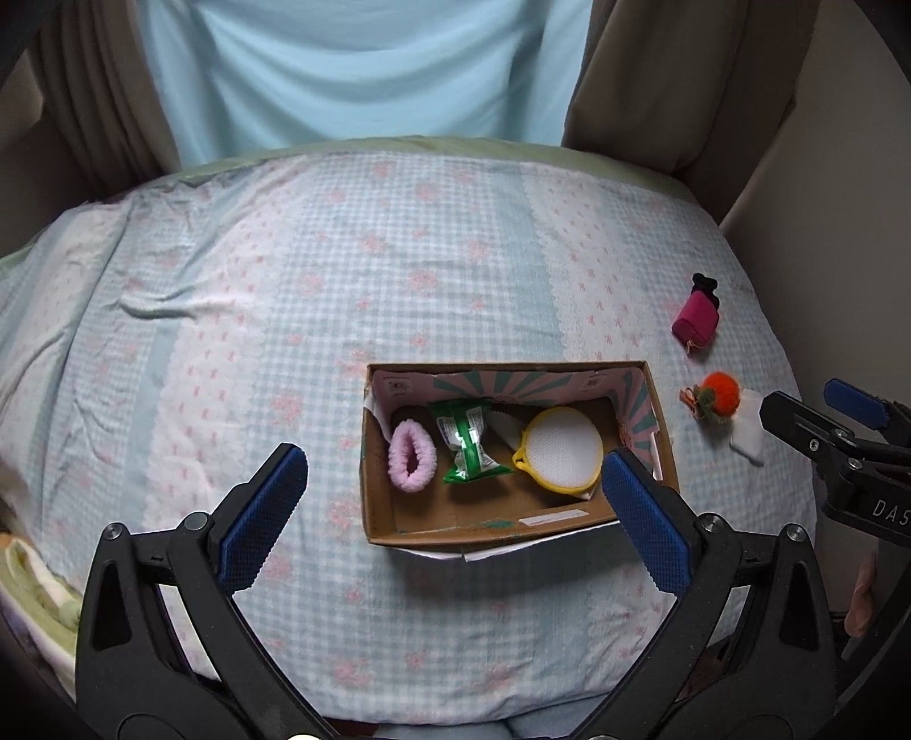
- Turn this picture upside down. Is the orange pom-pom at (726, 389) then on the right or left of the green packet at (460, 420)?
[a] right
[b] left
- [b]
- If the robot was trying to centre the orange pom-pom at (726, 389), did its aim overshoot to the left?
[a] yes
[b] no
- [a]
